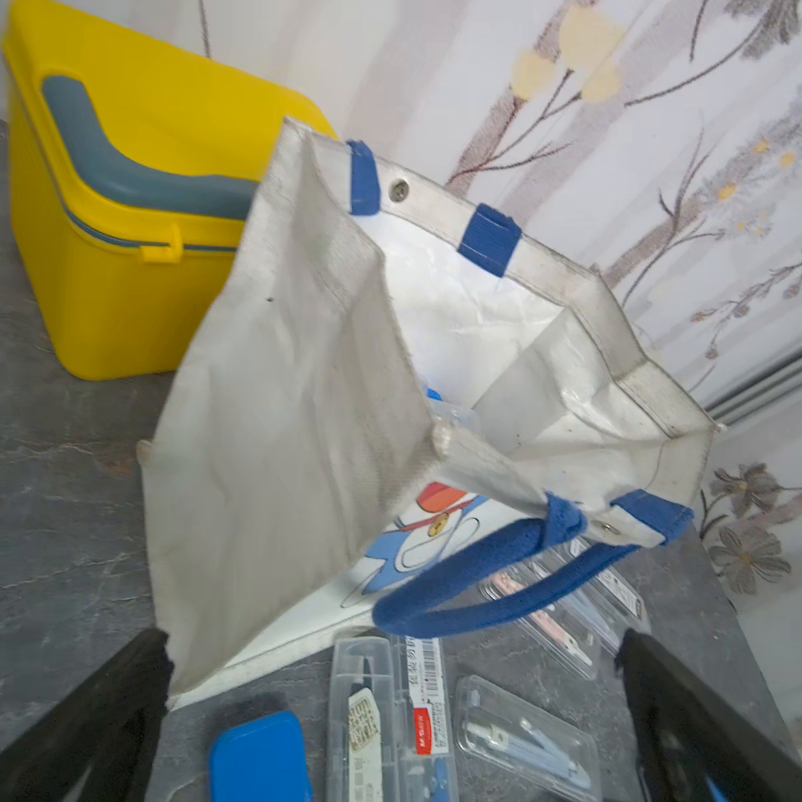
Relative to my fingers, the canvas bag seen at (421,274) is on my right.
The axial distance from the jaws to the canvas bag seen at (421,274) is 10.6 in.
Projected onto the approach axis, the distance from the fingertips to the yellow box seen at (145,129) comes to 8.0 in.
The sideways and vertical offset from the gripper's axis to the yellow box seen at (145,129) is 5.1 in left and 3.9 in up.
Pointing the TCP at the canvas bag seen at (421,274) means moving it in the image up.
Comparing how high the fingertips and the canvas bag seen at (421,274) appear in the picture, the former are lower.
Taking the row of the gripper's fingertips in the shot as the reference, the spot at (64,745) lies below it.
